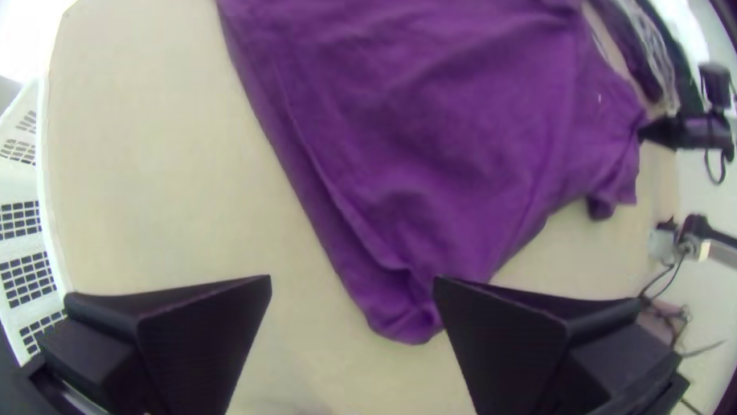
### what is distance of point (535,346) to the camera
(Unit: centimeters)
5.0

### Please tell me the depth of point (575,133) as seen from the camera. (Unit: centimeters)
23.5

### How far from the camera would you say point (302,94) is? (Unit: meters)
0.199

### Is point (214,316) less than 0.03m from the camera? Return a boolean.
false

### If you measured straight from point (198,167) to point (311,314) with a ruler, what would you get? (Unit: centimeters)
15.8

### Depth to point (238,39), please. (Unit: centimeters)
19.3

